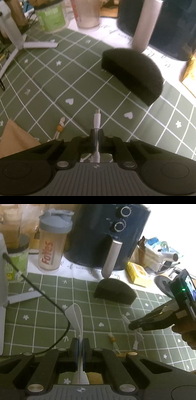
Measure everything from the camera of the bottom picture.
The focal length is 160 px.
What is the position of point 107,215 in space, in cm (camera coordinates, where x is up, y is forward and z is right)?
(25.6, 41.3, 3.3)

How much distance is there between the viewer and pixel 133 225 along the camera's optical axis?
45.3 cm

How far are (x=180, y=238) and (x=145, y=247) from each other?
51.0 centimetres

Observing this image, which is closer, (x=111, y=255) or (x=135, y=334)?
(x=135, y=334)

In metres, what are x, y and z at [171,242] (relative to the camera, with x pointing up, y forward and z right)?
(0.395, 0.894, 0.492)

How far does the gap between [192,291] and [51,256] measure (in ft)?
1.224

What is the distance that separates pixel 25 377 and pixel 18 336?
27.2 centimetres

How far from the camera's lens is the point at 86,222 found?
43.9cm

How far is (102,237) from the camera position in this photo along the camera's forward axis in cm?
46.5

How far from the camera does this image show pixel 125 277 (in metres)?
0.603

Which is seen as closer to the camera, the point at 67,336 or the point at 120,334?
the point at 67,336

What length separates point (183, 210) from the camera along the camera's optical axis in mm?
726

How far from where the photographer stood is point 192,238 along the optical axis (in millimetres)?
872

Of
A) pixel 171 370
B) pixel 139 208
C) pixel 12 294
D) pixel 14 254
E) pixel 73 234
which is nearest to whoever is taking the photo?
pixel 171 370

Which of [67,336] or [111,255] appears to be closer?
[67,336]

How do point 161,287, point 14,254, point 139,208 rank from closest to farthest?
point 14,254 < point 139,208 < point 161,287

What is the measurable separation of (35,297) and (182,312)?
13.79 inches

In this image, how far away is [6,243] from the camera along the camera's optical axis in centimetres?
29.7

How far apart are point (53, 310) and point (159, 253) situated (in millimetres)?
448

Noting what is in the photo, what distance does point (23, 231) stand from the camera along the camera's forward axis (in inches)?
18.14

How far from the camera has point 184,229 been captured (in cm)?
82.2

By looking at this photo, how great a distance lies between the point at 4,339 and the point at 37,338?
76 millimetres

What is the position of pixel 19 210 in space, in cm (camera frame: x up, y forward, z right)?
(23.2, 30.4, -18.8)
